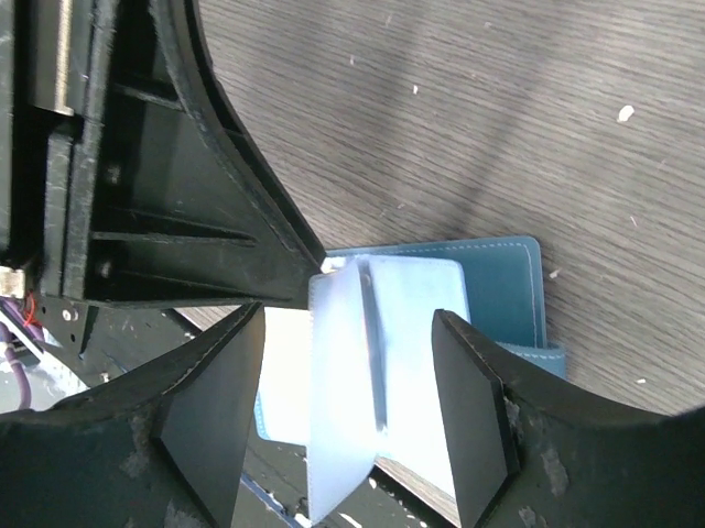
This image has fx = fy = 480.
Tell me the distance between the point at (x=618, y=329) and the point at (x=690, y=251). [metres] Answer: about 0.036m
Tell me the distance between the point at (x=231, y=23) and the point at (x=114, y=295). [metres] Answer: about 0.171m
Tell me the distance between the point at (x=545, y=123) and the point at (x=292, y=152). [metres] Answer: about 0.119m
Give me the range from the camera to the point at (x=545, y=123). [metres] Answer: about 0.178m
Can you tell how far the point at (x=292, y=152) is from the camera in metres? Answer: about 0.238m
distance from camera to the point at (x=690, y=251) in metres? Answer: about 0.161m
